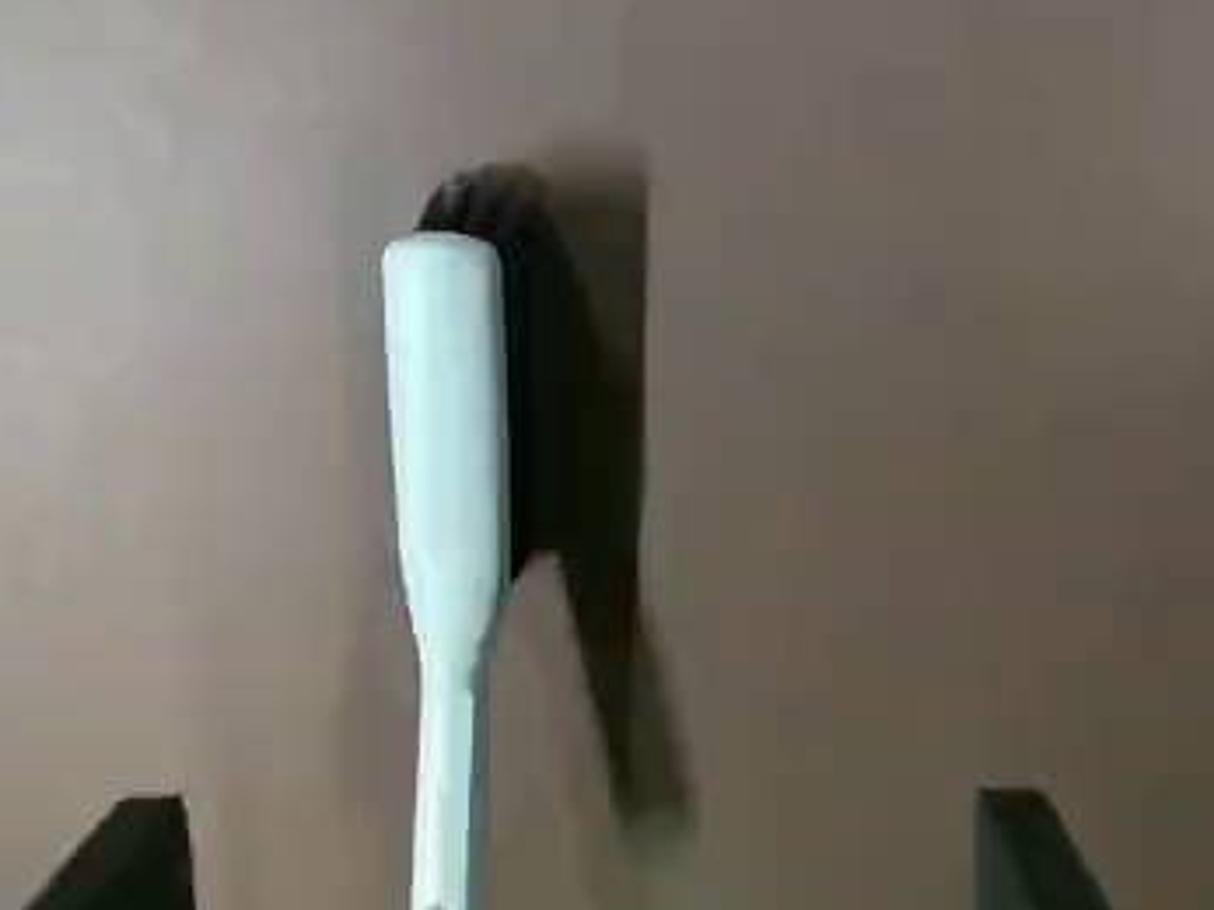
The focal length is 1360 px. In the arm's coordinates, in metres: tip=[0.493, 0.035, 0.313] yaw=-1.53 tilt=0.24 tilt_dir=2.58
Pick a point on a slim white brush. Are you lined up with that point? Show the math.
Slim white brush: pixel (442, 274)
Going straight down, the gripper lands at: (774, 207)
Error right in the image ≈ -0.099 m
Error up in the image ≈ -0.011 m
Image right, in the arm's axes = (cos(yaw), sin(yaw)) = (cos(-1.53), sin(-1.53)) = (0.041, -0.999)
Image up, in the arm's axes = (-sin(yaw), cos(yaw)) = (0.999, 0.041)
Move = error right * image right + error up * image up = -0.099 * (0.041, -0.999) + (-0.011) * (0.999, 0.041) = (-0.015, 0.098) m
New position = tip + move = (0.493, 0.035) + (-0.015, 0.098) = (0.478, 0.133) m
Length of the move = sqrt((-0.015)^2 + 0.098^2) = 0.099 m
Lined up (within 0.02 m)? 0.099 >= 0.02, so no
